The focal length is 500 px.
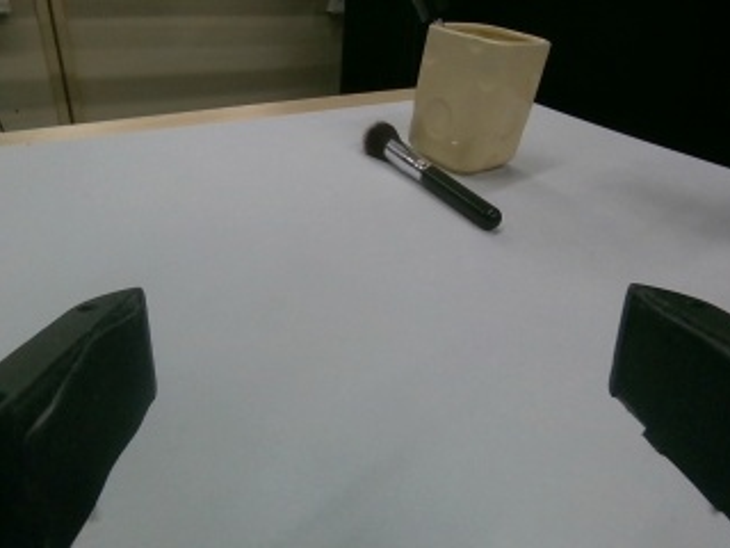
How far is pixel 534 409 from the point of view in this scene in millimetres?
225

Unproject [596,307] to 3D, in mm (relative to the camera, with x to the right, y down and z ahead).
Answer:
(136, 19, 301)

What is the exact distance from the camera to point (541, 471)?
199 millimetres

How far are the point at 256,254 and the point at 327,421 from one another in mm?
126

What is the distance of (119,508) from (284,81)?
1812mm

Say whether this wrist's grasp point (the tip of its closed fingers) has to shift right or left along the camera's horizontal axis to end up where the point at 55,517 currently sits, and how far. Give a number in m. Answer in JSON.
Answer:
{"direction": "left", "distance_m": 0.041}

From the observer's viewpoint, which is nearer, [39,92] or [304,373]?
[304,373]

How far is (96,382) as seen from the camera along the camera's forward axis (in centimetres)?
6.8

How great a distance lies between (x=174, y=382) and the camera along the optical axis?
0.670 ft

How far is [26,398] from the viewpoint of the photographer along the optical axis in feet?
0.183

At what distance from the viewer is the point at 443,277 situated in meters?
0.302

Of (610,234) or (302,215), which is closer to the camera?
(302,215)

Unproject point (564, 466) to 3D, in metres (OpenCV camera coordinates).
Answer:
(0.079, 0.077, 0.202)

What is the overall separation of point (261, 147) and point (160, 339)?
25.1cm

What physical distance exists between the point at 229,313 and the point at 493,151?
29.0 centimetres

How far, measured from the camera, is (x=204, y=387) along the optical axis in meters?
0.205

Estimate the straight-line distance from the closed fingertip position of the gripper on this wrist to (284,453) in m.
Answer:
0.100

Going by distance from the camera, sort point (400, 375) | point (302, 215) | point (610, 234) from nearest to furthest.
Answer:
point (400, 375) → point (302, 215) → point (610, 234)

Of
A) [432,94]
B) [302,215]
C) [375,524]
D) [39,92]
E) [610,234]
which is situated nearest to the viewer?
[375,524]

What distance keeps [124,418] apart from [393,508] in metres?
0.126

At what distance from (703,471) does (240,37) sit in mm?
1761

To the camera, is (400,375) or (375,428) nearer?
(375,428)

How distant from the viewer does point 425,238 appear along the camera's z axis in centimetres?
33.7

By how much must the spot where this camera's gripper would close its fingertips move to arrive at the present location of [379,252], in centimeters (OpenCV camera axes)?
(0.6, -2.1, 20.0)

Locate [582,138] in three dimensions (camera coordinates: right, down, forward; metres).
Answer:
(0.249, -0.156, 0.584)

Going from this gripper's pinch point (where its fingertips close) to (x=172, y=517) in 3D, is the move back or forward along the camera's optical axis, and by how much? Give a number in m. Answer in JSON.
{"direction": "forward", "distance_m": 0.045}

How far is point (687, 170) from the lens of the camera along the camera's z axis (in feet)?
1.750
